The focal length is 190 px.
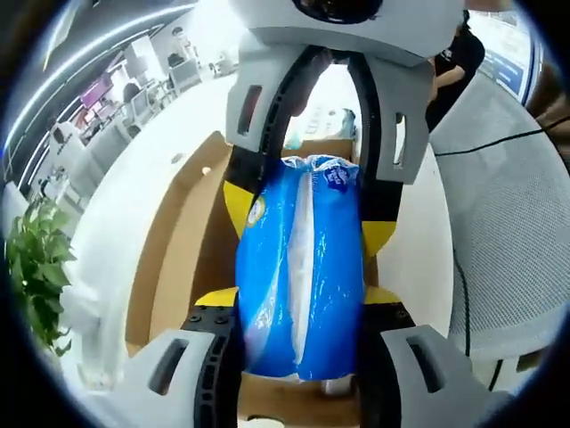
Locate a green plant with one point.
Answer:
[36,267]

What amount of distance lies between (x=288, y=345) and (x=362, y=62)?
0.125 meters

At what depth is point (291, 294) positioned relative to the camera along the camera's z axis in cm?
7.5

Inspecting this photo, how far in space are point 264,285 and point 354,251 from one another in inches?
1.76

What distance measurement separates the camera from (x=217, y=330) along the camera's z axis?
6.0cm

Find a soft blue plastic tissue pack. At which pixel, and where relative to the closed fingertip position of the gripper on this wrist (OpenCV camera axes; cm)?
[303, 275], offset (0.7, -2.1, -4.5)

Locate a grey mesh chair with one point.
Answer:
(508, 224)

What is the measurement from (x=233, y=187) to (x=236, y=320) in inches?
2.81

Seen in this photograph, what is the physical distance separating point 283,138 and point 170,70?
122.54 inches

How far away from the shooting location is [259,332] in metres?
0.067

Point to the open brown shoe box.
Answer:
[179,241]

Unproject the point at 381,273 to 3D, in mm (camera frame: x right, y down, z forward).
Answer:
(109, 81, 205)

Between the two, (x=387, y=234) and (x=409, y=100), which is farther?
(x=387, y=234)

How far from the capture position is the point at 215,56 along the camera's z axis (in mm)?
2921

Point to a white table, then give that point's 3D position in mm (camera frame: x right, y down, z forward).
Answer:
[134,178], at (-495, -89, 428)

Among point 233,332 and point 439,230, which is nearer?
point 233,332

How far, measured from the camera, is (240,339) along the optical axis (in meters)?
0.066

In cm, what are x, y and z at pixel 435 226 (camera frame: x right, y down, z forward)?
(21.1, 2.7, 22.1)

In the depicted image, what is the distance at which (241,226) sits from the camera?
11.7cm

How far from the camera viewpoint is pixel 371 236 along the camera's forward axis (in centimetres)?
9.8

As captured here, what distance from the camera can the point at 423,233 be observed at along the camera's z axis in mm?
220

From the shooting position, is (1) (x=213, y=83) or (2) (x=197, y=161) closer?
(2) (x=197, y=161)
